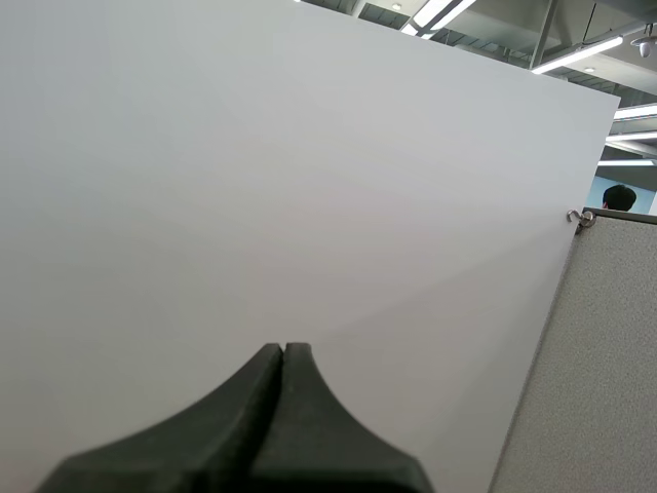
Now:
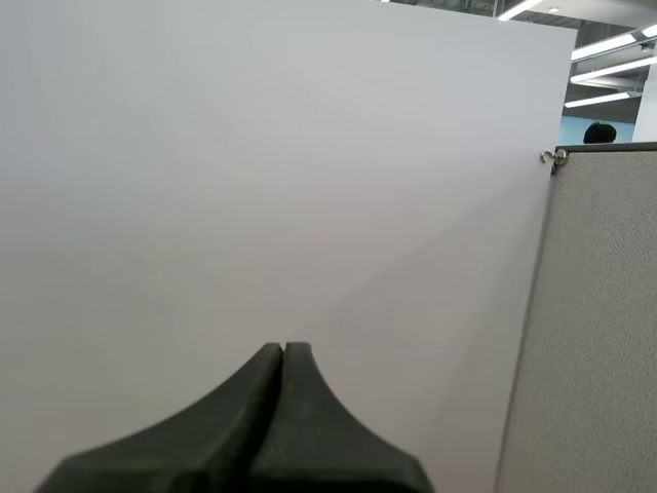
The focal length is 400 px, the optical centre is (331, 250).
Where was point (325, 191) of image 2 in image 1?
[349, 217]
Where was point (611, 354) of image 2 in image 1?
[615, 428]
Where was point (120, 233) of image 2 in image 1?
[141, 227]
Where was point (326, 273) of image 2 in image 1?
[337, 298]
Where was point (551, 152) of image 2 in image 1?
[578, 212]
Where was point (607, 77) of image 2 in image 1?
[633, 142]
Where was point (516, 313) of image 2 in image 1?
[521, 368]
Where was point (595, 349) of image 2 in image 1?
[599, 419]
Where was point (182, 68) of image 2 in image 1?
[230, 76]
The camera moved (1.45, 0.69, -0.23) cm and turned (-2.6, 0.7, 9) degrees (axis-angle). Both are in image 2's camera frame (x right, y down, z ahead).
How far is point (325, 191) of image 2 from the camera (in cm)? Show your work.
Match in image 1: (349, 217)
Lens distortion: small
With the camera's turn undone = (349, 217) rotated by (2.6, -0.7, -9) degrees = (337, 197)
Parallax in x = 337 - 325 = 12 px
Pixels from centre = 337 - 331 = 6 px
Depth = (focal length × move right - pixels from centre × move ahead) / parallax = (400 × 1.45 - 6 × (-0.23)) / 12 = (580 - (-1.38)) / 12 = 581.38 / 12 = 48.4 cm
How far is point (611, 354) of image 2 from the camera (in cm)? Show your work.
Match in image 1: (615, 428)
Lens distortion: small
With the camera's turn undone = (615, 428) rotated by (2.6, -0.7, -9) degrees = (625, 361)
Parallax in x = 625 - 611 = 14 px
Pixels from centre = 625 - 331 = 294 px
Depth = (focal length × move right - pixels from centre × move ahead) / parallax = (400 × 1.45 - 294 × (-0.23)) / 14 = (580 - (-67.62)) / 14 = 647.62 / 14 = 46.3 cm
